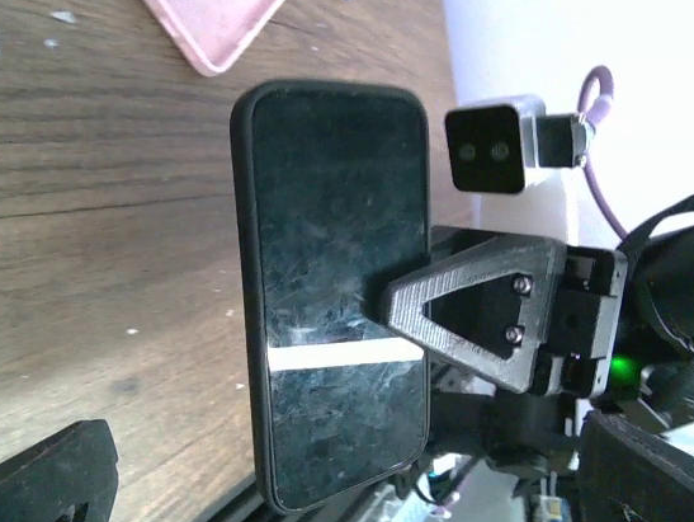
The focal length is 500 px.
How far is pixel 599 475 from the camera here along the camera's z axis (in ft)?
0.28

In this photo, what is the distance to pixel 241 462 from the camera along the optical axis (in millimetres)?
309

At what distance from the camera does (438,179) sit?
0.63 m

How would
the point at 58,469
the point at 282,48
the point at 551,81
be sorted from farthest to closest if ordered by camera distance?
the point at 551,81 > the point at 282,48 > the point at 58,469

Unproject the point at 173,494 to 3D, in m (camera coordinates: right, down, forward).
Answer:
(-0.094, 0.126, 0.265)

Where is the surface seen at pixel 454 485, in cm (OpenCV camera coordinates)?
(12.3, 25.5, 56.1)

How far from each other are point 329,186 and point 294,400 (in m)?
0.07

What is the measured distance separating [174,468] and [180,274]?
10.6cm

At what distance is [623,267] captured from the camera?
20.9 centimetres

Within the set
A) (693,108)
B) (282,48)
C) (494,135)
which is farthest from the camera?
(693,108)

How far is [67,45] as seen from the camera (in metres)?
0.24

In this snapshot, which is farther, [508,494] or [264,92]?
[508,494]

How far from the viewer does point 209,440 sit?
0.951ft

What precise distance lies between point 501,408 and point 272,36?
0.38 meters

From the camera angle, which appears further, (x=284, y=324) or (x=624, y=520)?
(x=284, y=324)

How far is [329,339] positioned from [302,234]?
3.9 centimetres

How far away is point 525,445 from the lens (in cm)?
43.6

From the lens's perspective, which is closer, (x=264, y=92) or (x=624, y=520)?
(x=624, y=520)

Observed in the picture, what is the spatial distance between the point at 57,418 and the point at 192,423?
0.255 feet

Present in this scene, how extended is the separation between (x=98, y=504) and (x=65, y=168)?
189mm

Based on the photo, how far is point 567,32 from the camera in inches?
26.66

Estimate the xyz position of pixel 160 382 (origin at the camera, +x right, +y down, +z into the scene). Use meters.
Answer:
(-0.100, 0.065, 0.264)

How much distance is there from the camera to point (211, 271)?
301 mm
